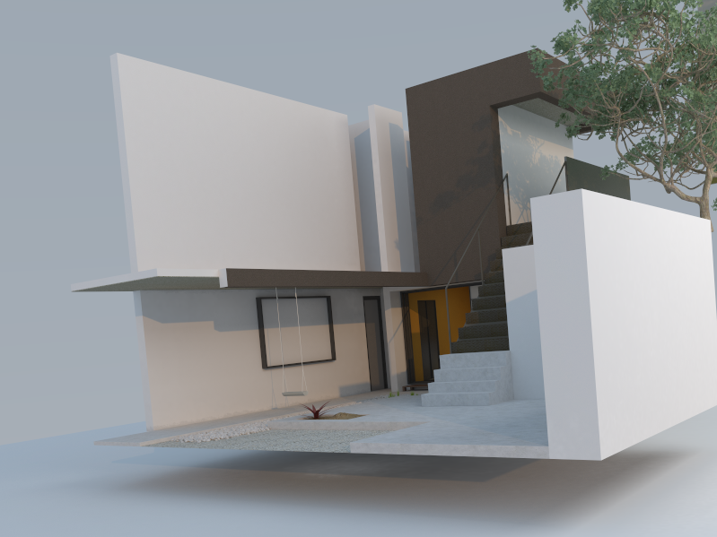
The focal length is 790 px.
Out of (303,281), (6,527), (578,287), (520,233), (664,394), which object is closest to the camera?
(578,287)

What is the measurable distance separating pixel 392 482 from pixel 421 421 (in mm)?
867

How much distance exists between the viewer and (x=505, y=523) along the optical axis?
23.9 feet

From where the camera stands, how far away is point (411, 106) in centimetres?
1548

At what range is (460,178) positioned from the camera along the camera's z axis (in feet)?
48.5

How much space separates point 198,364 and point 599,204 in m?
7.89

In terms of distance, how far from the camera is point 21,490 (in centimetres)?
1172

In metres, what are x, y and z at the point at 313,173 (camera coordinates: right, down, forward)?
(-0.88, -1.85, 15.96)

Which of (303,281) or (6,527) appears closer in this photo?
(6,527)

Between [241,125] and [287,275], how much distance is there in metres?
3.72

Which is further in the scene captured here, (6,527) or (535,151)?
(535,151)

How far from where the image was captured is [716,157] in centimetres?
1214

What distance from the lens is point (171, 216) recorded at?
13.1 m

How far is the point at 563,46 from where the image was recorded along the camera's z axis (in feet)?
34.3

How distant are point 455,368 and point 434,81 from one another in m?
5.93

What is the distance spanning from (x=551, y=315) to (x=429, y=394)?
16.1ft

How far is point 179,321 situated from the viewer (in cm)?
1287

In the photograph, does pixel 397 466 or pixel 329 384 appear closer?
pixel 397 466

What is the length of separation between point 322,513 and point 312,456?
13.9 ft

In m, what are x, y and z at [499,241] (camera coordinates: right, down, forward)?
(2.52, -0.48, 14.26)

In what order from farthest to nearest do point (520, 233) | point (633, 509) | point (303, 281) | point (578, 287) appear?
point (520, 233) → point (303, 281) → point (633, 509) → point (578, 287)

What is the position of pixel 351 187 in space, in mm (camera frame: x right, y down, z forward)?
(-144, -1662, 16871)

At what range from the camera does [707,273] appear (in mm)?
9901
